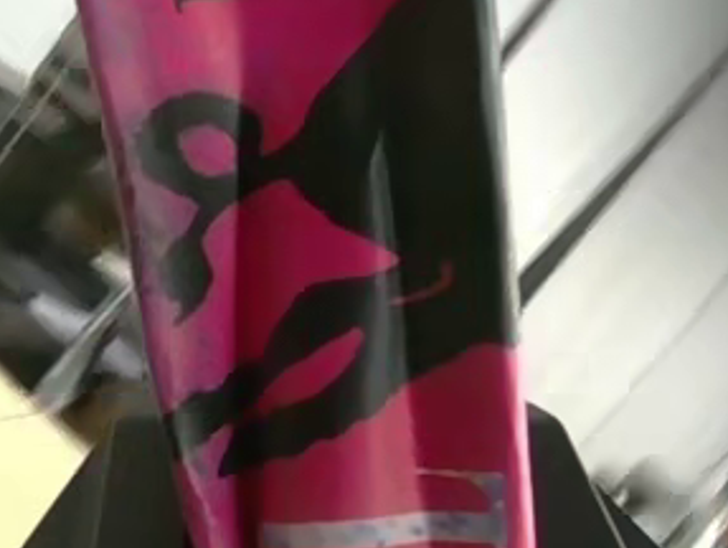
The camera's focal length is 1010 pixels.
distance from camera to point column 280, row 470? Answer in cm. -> 6 centimetres
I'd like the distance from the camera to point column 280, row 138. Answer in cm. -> 6 centimetres
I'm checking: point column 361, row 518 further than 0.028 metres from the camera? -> Yes
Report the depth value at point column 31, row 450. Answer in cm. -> 56 centimetres
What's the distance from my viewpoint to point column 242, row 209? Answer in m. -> 0.06 metres
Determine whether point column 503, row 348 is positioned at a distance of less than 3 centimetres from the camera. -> No
